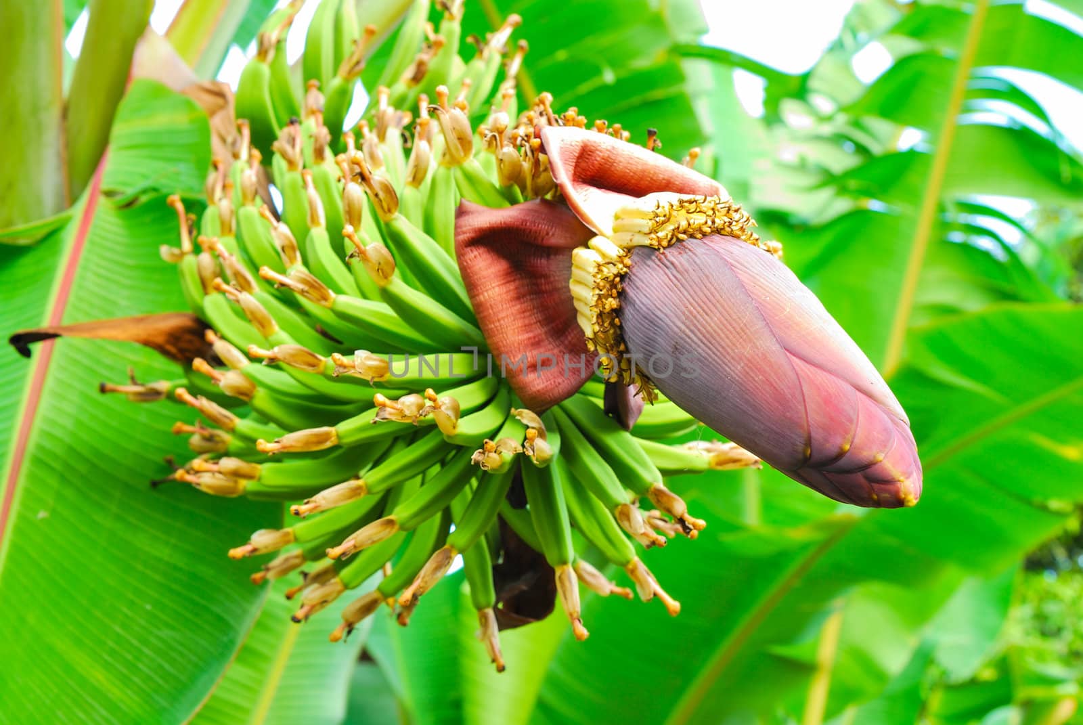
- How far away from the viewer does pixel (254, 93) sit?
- about 0.860 m
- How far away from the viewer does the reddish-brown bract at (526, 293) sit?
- about 0.634 m
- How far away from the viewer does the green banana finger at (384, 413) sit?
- about 0.614 m
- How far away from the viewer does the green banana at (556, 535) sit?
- about 0.663 m
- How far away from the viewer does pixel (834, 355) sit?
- about 0.529 m
